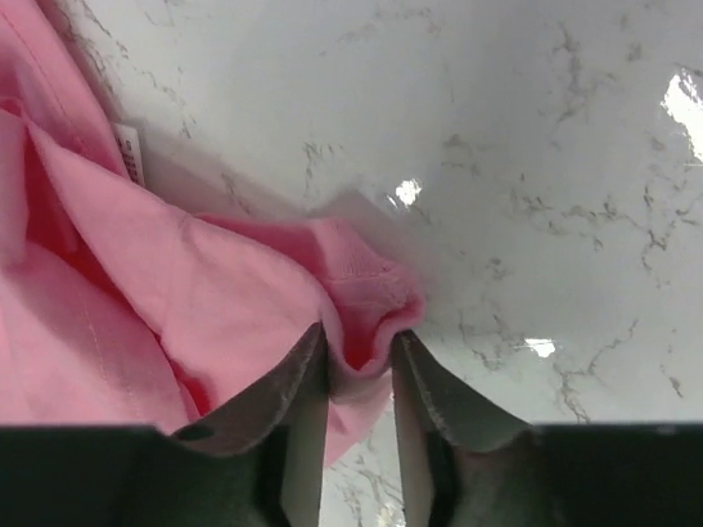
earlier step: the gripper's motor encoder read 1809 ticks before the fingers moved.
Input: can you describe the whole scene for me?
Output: a pink cloth item lies bunched up on the left side of a glossy white surface with grey marble-like veins. two dark gripper fingers at the bottom are closed around a fold of it. a few bright light reflections show on the surface.
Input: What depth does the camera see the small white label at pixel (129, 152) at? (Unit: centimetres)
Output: 16.1 cm
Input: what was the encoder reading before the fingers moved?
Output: 1809 ticks
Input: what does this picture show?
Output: a dark two-fingered gripper is pinching a piece of pink fabric over a white marbled surface.
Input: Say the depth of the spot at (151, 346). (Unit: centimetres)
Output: 16.8 cm
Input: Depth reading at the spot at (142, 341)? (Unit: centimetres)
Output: 16.7 cm
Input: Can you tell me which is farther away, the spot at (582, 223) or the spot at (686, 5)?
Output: The spot at (582, 223)
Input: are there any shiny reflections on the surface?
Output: yes, a few bright spots
